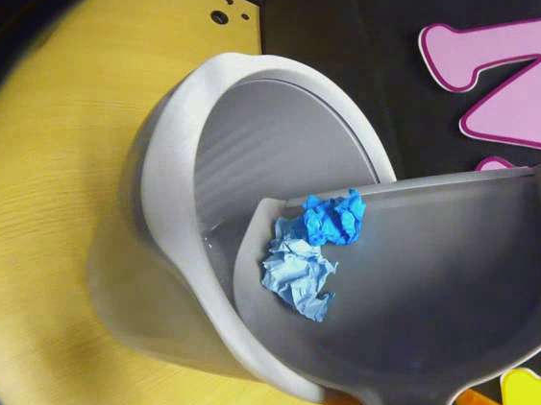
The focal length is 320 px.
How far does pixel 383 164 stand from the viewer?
0.789 ft

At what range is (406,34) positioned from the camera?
1.099ft

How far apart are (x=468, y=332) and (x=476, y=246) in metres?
0.057

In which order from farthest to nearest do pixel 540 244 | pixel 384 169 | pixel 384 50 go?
pixel 384 50, pixel 384 169, pixel 540 244

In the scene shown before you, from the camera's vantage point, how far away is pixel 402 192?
185 mm

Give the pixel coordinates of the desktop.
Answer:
(29, 217)

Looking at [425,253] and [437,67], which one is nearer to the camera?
[425,253]

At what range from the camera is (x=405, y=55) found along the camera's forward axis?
339mm

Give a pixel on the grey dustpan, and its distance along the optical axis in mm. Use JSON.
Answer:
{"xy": [453, 283], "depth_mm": 138}

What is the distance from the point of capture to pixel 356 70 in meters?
0.400

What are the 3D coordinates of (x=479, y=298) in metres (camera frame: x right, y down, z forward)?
(0.105, 0.056, 0.124)

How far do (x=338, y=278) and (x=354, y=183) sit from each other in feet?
0.332

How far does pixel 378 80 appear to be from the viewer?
372 mm

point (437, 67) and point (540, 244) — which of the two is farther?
point (437, 67)

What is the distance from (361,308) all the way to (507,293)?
8.4cm

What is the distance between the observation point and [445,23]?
28.9 centimetres

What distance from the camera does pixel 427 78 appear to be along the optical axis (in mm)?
318

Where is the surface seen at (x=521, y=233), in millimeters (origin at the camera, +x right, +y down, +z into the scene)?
(136, 16, 128)

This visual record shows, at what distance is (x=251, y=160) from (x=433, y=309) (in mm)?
188

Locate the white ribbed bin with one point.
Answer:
(175, 188)
